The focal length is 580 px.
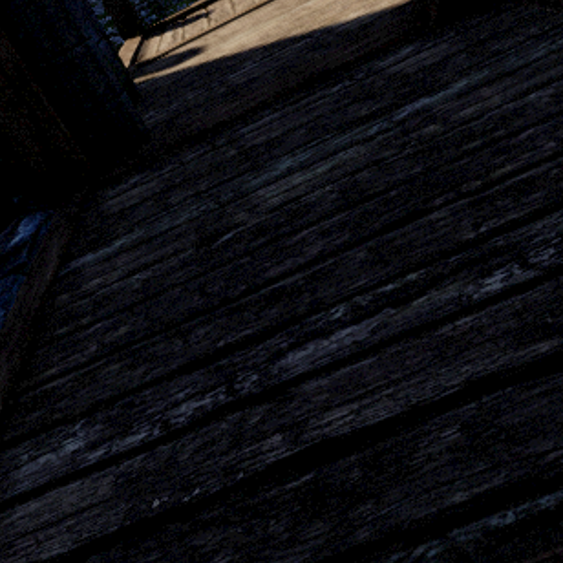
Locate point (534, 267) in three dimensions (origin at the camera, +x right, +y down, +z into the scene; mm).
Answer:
(619, -41, 1463)

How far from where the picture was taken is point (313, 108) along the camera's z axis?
113 inches

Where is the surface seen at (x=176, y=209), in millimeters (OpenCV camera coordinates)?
(-480, -338, 2632)

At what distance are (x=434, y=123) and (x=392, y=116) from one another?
0.26 meters

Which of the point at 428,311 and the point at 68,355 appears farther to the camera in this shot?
the point at 68,355

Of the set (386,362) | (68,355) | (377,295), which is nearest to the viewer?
(386,362)

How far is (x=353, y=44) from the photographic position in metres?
3.31

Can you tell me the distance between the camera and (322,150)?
8.08ft

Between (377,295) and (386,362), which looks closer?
(386,362)

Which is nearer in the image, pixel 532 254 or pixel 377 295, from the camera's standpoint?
pixel 532 254

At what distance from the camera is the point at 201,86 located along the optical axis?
415 centimetres

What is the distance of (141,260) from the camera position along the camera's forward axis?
2382 millimetres

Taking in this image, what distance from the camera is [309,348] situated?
1.58 metres

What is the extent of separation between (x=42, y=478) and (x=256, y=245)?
975 mm

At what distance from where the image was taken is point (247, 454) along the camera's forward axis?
140cm

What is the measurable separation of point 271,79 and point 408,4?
1018 millimetres

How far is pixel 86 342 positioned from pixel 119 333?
5.5 inches

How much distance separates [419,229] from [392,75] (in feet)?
4.38

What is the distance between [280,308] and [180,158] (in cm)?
167

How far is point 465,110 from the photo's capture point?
2.21 metres

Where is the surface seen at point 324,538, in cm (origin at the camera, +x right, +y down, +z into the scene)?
(8, 47, 118)

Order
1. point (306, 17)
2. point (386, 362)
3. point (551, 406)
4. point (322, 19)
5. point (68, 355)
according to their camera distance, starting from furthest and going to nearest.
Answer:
point (306, 17)
point (322, 19)
point (68, 355)
point (386, 362)
point (551, 406)

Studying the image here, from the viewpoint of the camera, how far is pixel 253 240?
2131 millimetres
